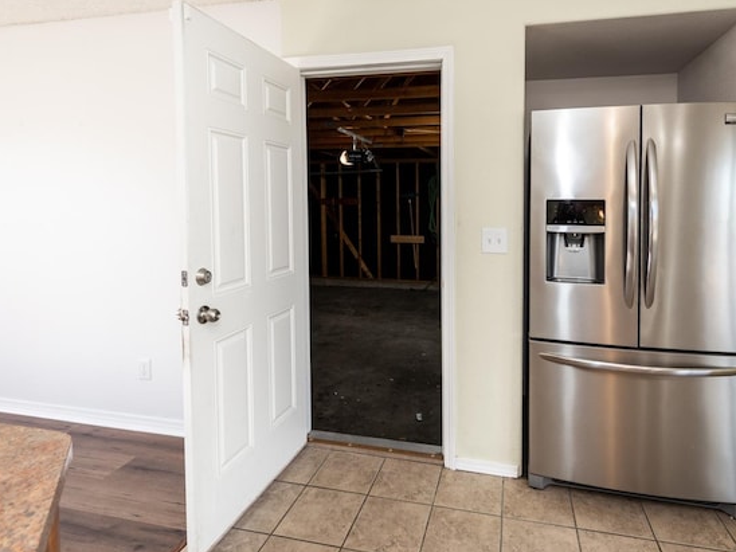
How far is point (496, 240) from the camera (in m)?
2.371
